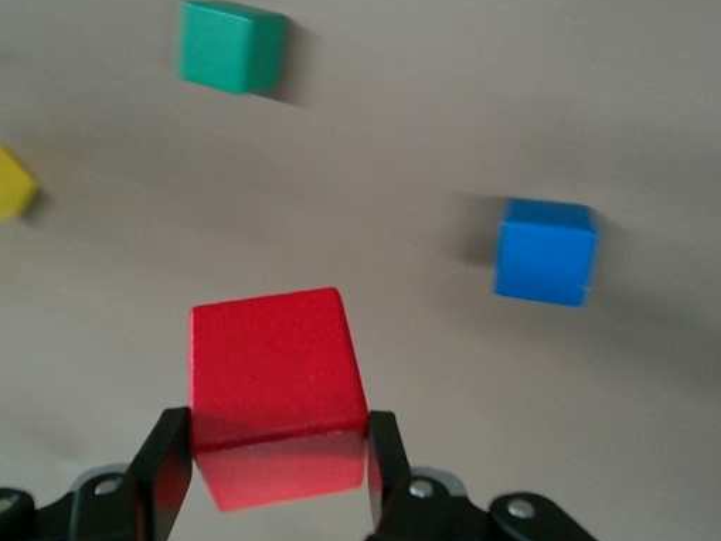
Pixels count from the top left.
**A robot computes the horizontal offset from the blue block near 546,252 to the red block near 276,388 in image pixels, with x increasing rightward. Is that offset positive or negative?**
negative

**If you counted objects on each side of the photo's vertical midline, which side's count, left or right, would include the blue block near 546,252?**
right

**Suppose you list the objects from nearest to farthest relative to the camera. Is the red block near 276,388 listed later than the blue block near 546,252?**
no

